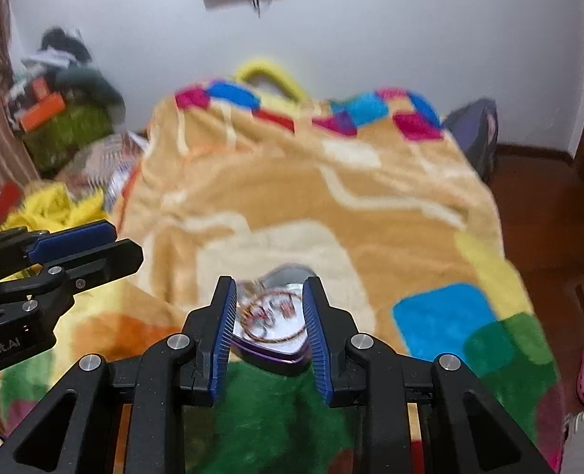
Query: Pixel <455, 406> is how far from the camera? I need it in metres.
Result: The camera is 0.055 m from pixel <455, 406>.
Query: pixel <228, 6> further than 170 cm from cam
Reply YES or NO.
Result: NO
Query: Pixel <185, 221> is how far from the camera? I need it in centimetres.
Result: Around 36.9 cm.
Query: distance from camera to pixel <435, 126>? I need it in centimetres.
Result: 60.9 cm, roughly.
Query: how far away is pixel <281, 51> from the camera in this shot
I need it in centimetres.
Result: I'd estimate 120.9 cm.
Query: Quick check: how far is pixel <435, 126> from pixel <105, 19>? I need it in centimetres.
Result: Around 172.7 cm.
